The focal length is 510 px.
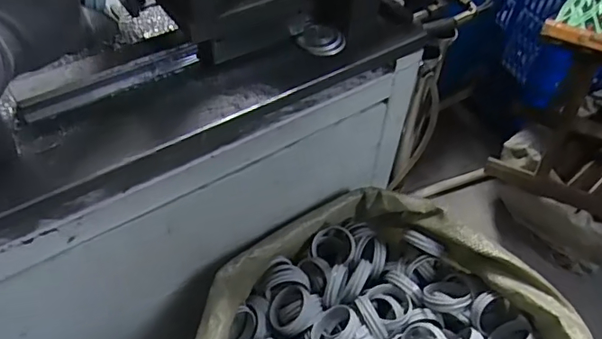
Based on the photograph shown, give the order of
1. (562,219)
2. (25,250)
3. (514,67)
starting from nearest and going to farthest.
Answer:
(25,250)
(562,219)
(514,67)

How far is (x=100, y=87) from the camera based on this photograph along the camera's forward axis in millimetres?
471

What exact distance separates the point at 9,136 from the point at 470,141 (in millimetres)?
1015

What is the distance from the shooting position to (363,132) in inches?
24.52

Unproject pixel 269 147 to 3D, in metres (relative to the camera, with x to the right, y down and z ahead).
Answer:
(-0.034, -0.023, 0.535)

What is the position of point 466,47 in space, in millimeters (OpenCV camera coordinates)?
(381, -281, 1165)

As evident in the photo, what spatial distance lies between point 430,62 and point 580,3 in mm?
259

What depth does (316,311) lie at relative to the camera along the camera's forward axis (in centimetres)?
63.6

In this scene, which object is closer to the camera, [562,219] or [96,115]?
[96,115]

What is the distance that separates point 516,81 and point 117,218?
0.982 metres

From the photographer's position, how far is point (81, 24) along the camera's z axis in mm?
357

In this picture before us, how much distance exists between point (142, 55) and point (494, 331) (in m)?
0.486

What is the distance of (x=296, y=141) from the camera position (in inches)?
21.72

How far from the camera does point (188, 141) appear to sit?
460 millimetres

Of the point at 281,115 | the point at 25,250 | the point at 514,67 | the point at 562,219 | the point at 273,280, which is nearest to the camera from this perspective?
the point at 25,250

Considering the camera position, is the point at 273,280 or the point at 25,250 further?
the point at 273,280

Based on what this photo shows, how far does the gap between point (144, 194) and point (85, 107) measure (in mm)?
95

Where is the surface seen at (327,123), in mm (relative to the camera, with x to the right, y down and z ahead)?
(30, -51, 564)

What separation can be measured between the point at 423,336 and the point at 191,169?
1.136 feet

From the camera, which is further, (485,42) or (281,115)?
(485,42)

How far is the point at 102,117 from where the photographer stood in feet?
1.533

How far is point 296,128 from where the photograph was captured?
21.16 inches

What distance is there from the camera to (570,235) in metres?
0.950
